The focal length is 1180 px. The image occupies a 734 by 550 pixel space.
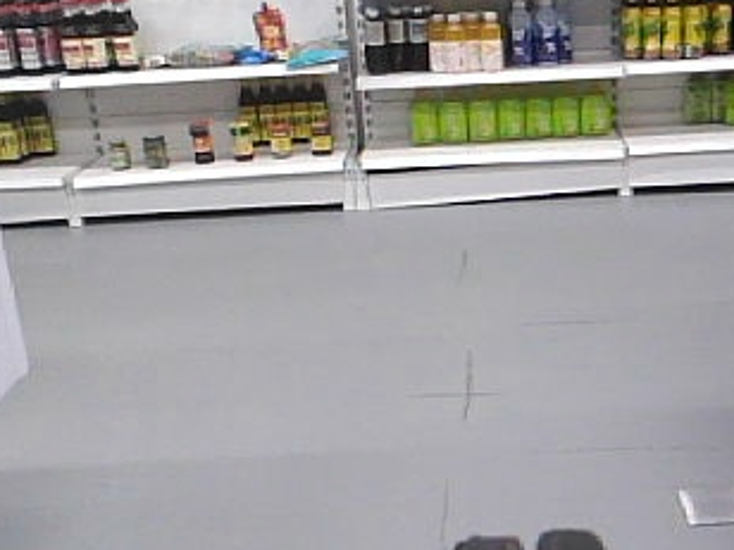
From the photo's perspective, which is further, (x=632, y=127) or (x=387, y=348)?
(x=632, y=127)

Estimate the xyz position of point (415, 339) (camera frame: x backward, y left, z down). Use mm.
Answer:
(-2851, -116, 156)

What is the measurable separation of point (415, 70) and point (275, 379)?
1702 mm

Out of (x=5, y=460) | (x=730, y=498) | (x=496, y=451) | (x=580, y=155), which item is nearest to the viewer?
(x=730, y=498)

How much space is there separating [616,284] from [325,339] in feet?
2.625

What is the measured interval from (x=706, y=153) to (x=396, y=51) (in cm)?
110.4

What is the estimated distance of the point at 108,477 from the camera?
232.3 cm

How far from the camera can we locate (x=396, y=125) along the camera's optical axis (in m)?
4.295

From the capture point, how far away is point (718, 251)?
10.789ft

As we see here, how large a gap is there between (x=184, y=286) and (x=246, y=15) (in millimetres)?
1298

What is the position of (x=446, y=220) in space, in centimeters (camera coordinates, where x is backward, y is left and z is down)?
(-384.1, -25.7, -17.9)

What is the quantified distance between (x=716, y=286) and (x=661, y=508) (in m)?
1.169

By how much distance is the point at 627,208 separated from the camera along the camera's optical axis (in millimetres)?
3784

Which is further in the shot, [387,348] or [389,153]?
[389,153]

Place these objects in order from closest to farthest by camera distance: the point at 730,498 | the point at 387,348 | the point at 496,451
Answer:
the point at 730,498, the point at 496,451, the point at 387,348

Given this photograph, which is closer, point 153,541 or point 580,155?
point 153,541

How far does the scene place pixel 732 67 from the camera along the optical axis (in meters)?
3.840

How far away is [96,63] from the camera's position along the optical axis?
4.092m

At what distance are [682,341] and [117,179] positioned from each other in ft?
7.060

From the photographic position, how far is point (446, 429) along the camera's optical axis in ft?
7.770

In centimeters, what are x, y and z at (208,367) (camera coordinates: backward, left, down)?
(-280.9, 36.5, 21.8)

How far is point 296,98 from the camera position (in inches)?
167.48

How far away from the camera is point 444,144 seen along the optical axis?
414.7cm
